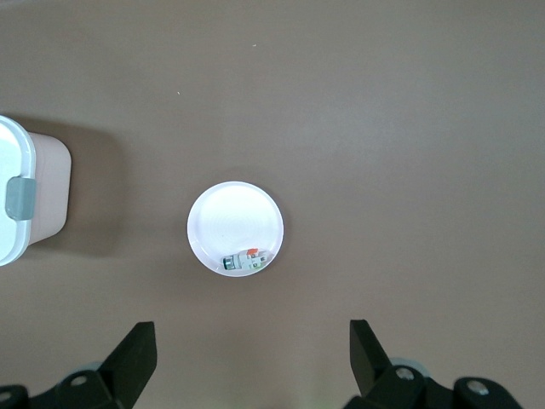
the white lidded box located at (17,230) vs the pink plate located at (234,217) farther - The pink plate
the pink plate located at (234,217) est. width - 18.5 centimeters
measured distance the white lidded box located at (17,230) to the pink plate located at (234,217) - 34.6 centimeters
